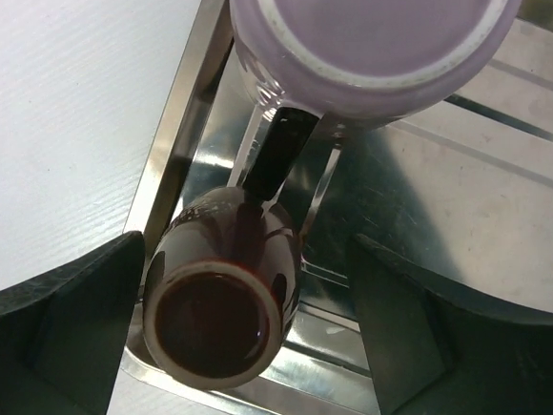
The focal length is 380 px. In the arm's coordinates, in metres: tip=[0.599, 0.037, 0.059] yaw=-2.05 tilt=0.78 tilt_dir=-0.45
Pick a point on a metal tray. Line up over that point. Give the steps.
Metal tray: pixel (451, 184)
Going straight down, the gripper lands at: (244, 239)
Offset right in the image: about 0.104 m
Offset up in the image: about 0.019 m
Image right, in the arm's axes = (cos(yaw), sin(yaw)) = (cos(-2.05), sin(-2.05)) = (-0.461, -0.887)
Image up, in the arm's axes = (-sin(yaw), cos(yaw)) = (0.887, -0.461)
Move = offset right * image right + offset up * image up = 0.104 * (-0.461, -0.887) + 0.019 * (0.887, -0.461) = (-0.031, -0.101) m
Target = tip + move = (0.599, 0.037) + (-0.031, -0.101) = (0.568, -0.064) m
Length of the move = sqrt((-0.031)^2 + (-0.101)^2) = 0.106 m
Lined up to begin with (within 0.02 m)? 0.106 >= 0.02, so no
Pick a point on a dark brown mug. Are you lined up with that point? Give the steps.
Dark brown mug: pixel (220, 296)
Going straight down, the gripper lands at: (244, 239)
Offset right in the image: about -0.005 m
Offset up in the image: about -0.009 m
Image right, in the arm's axes = (cos(yaw), sin(yaw)) = (cos(-2.05), sin(-2.05)) = (-0.461, -0.887)
Image up, in the arm's axes = (-sin(yaw), cos(yaw)) = (0.887, -0.461)
Move = offset right * image right + offset up * image up = -0.005 * (-0.461, -0.887) + (-0.009) * (0.887, -0.461) = (-0.006, 0.009) m
Target = tip + move = (0.599, 0.037) + (-0.006, 0.009) = (0.593, 0.046) m
Length of the move = sqrt((-0.006)^2 + 0.009^2) = 0.011 m
Lined up (within 0.02 m)? 0.011 < 0.02, so yes
